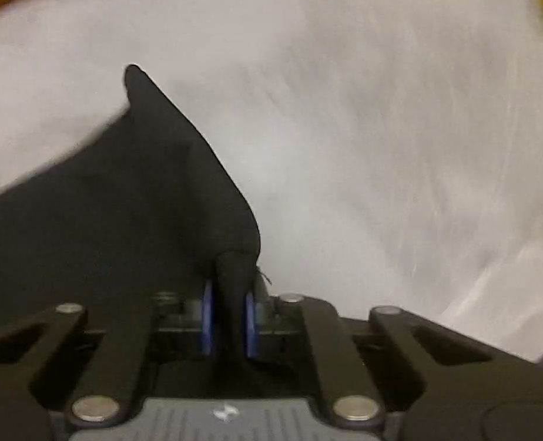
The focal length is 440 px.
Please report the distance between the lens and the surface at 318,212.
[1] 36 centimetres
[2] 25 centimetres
[2] 25 centimetres
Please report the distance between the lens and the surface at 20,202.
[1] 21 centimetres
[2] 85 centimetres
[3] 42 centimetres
[1] 21 centimetres
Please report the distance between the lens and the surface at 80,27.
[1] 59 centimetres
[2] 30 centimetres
[2] 30 centimetres
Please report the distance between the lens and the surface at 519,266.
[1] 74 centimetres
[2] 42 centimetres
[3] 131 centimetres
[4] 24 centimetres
[4] 24 centimetres
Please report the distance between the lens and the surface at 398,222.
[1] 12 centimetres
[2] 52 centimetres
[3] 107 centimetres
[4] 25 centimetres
[4] 25 centimetres
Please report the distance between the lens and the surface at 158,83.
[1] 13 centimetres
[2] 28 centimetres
[2] 28 centimetres
